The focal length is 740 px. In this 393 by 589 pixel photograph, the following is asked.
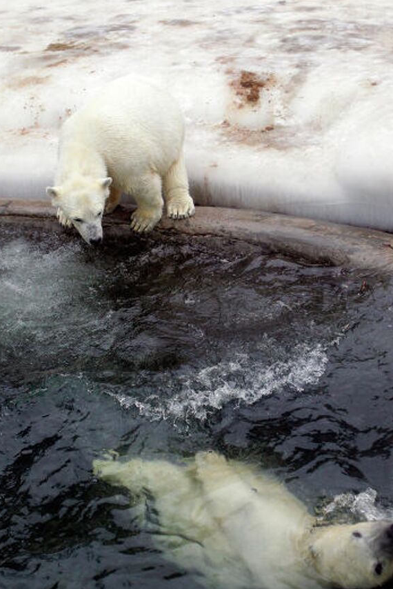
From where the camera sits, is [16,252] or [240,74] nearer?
[16,252]

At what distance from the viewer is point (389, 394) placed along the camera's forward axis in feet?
11.9

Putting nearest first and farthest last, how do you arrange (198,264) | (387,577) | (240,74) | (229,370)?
1. (387,577)
2. (229,370)
3. (198,264)
4. (240,74)

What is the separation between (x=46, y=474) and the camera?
11.0 feet

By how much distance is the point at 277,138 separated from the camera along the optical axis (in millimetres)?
5522

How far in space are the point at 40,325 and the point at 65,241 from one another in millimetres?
1000

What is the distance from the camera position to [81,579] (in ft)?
9.41

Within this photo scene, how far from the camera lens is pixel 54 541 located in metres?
3.03

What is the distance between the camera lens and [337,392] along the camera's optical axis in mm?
3673

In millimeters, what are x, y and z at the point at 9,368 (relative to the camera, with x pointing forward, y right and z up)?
(4054, -1030, -408)

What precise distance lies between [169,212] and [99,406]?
187 cm

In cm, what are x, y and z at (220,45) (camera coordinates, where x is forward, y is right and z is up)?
(677, 22, 224)

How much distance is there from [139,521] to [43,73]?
4639 mm

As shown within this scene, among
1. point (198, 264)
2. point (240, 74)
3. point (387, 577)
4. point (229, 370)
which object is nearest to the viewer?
point (387, 577)

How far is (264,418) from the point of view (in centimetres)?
356

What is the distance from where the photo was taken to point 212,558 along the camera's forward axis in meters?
2.89

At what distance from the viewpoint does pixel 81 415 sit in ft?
12.1

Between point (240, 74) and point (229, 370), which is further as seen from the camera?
point (240, 74)

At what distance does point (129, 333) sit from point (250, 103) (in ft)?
8.19

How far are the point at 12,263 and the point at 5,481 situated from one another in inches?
80.5

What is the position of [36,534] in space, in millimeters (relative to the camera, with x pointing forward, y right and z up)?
(3065, -671, -1010)

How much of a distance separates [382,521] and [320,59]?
4551mm

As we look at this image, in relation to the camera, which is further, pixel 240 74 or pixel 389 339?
pixel 240 74
